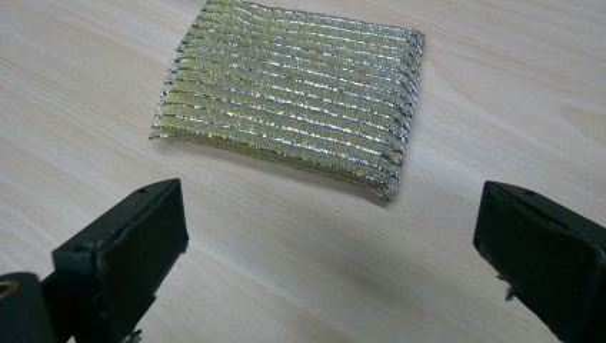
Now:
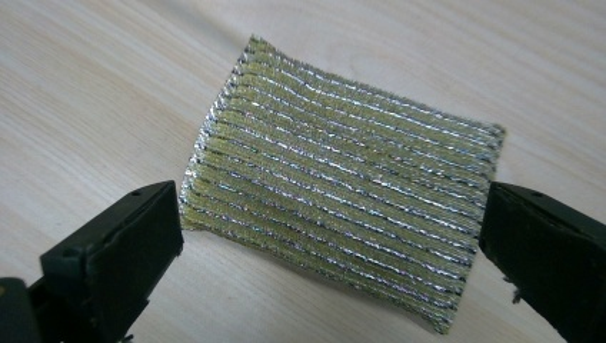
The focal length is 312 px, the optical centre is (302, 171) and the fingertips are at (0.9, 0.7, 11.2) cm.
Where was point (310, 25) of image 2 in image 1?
out of view
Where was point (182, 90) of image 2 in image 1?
[159, 42]
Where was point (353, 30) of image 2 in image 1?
out of view
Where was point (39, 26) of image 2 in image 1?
[47, 11]
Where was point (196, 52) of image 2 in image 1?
[170, 13]
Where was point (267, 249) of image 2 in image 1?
[229, 139]
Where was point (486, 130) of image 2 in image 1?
[406, 31]
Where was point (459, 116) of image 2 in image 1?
[380, 23]
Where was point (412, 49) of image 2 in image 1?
out of view
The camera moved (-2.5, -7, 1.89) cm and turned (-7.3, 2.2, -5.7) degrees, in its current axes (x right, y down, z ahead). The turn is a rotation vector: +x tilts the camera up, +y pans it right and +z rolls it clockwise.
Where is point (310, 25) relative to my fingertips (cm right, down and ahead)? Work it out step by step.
In image 1: out of view, so can't triangulate
Depth ≈ 15.8 cm
Right of the camera = (x - centre x) * depth / focal length = (310 - 302) * 15.8 / 312 = 0.4 cm
Down from the camera = (y - centre y) * depth / focal length = (25 - 171) * 15.8 / 312 = -7.4 cm
From the fingertips = (right, down, depth) - fingertips = (0.4, -7.4, 15.8) - (0.9, 0.7, 11.2) = (-0.5, -8.1, 4.6) cm
Between the fingers? no
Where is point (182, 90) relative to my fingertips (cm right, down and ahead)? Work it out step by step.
In image 1: (159, 42)
Lens distortion: small
With the camera's turn undone = (159, 42) rotated by (7.3, -2.2, 5.7) degrees = (151, -26)
Disparity in y = -26 - 90 = -116 px
Pixels from centre = -26 - 171 = -197 px
Depth = (focal length * move down - pixels from centre * move ahead) / disparity = (312 * (-7) - (-197) * 1.89) / (-116) = (-2184 - (-372.33)) / (-116) = -1811.67 / (-116) = 15.6 cm
Right of the camera = (x - centre x) * depth / focal length = (182 - 302) * 15.6 / 312 = -6.0 cm
Down from the camera = (y - centre y) * depth / focal length = (90 - 171) * 15.6 / 312 = -4.0 cm
From the fingertips = (right, down, depth) - fingertips = (-6.0, -4.0, 15.6) - (0.9, 0.7, 11.2) = (-6.9, -4.7, 4.4) cm
Between the fingers? no
